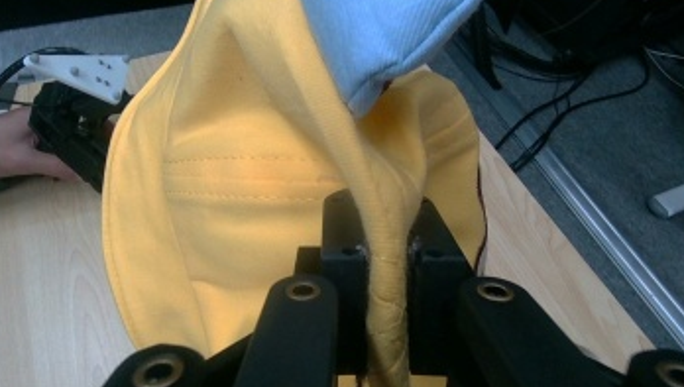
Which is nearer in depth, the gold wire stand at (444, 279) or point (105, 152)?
I don't see the gold wire stand anywhere in the frame.
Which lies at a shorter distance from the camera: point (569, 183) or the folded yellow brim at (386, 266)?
the folded yellow brim at (386, 266)
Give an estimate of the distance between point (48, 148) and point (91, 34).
approximately 1.205 m
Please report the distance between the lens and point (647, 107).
approximately 1.521 m
